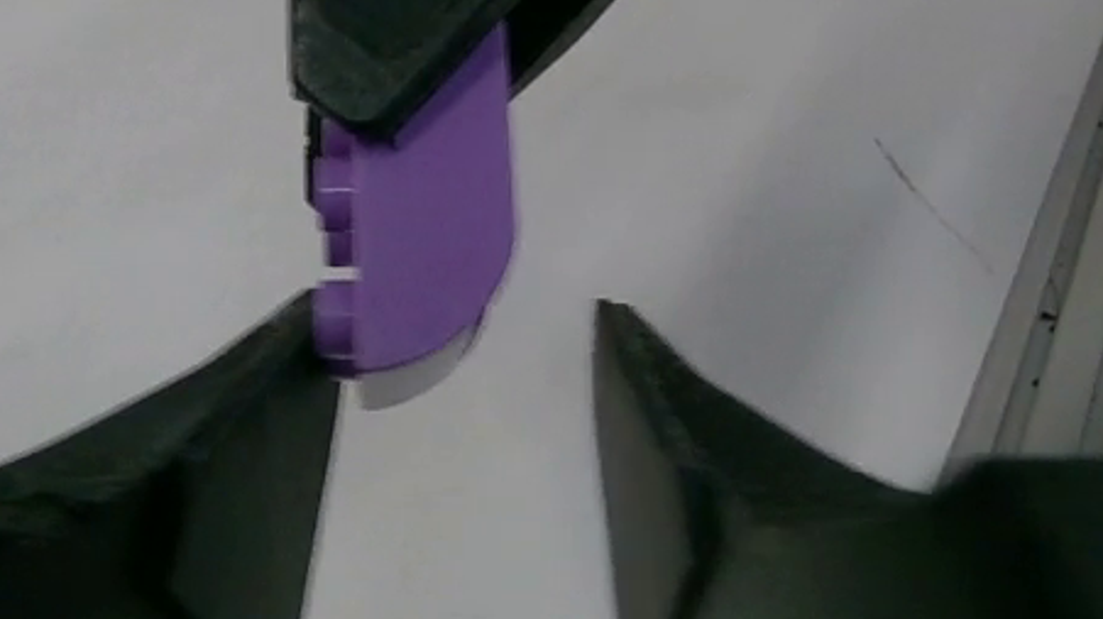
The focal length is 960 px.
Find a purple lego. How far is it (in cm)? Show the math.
Location: (416, 214)
Edges: (314, 201), (512, 201)
Apparent size = 512 - 314 = 198 px
Real size ~ 2.4 cm
Distance from the camera = focal length * real size / apparent size = 960 * 2.4 / 198 = 11.6 cm
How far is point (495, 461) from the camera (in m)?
0.39
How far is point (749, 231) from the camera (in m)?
0.47
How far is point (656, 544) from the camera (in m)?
0.09
